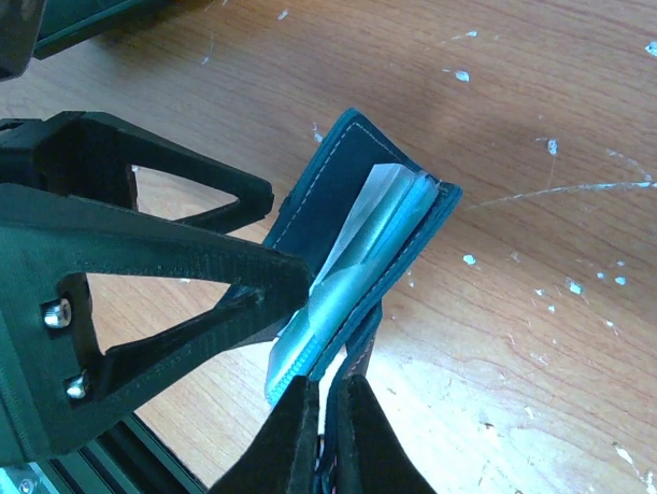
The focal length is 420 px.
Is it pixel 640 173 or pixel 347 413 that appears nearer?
pixel 347 413

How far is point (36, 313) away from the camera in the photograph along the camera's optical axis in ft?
0.294

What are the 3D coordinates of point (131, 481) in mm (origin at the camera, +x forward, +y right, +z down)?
(262, -124, 148)

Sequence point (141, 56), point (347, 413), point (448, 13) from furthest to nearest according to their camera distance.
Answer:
1. point (141, 56)
2. point (448, 13)
3. point (347, 413)

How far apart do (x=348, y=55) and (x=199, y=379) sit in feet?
0.641

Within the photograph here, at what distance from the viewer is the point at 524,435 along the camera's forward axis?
0.172 m

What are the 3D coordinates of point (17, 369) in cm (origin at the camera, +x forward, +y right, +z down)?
(9.1, -6.9, 2.7)

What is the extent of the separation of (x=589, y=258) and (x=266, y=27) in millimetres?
195

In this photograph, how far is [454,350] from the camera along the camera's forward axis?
0.605 ft

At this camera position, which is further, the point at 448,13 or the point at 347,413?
the point at 448,13

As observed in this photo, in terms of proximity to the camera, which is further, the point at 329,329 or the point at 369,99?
the point at 369,99

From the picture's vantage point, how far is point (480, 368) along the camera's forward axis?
179 millimetres

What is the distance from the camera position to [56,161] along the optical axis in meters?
0.133

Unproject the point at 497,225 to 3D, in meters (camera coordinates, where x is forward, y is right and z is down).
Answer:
(0.177, 0.071, -0.009)

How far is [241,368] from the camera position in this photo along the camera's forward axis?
23.2 centimetres

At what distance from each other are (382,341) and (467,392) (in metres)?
0.043

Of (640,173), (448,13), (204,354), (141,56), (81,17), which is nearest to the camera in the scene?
(204,354)

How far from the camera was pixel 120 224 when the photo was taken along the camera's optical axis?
0.095m

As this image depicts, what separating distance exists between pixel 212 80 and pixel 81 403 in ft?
0.641

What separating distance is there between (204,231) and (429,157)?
11.8cm

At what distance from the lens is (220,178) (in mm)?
176

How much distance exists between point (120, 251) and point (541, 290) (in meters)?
0.154

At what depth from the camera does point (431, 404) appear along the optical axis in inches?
7.40
